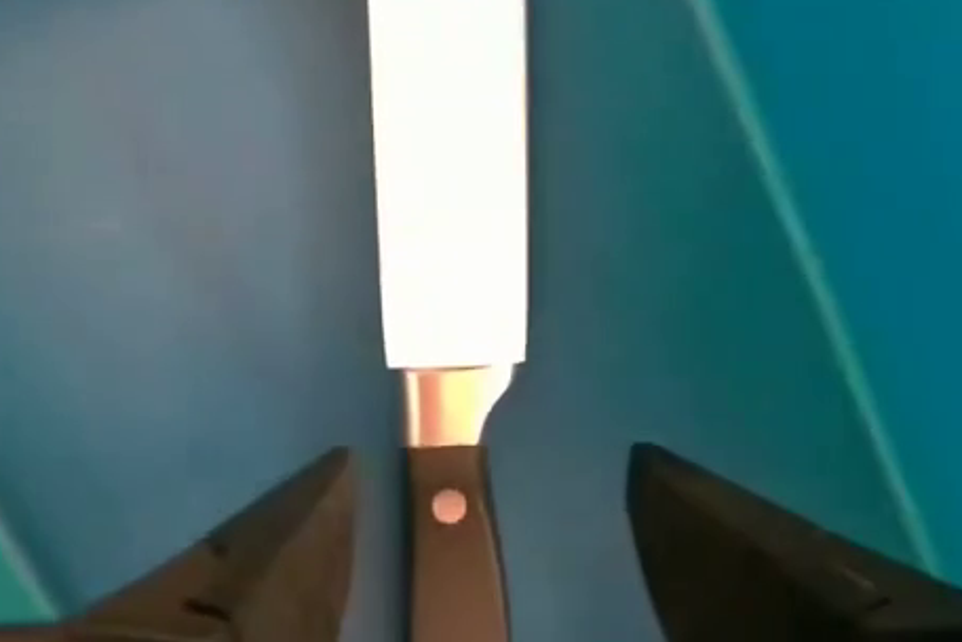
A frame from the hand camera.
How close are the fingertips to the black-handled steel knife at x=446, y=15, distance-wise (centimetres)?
7.3
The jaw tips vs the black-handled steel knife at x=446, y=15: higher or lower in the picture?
lower
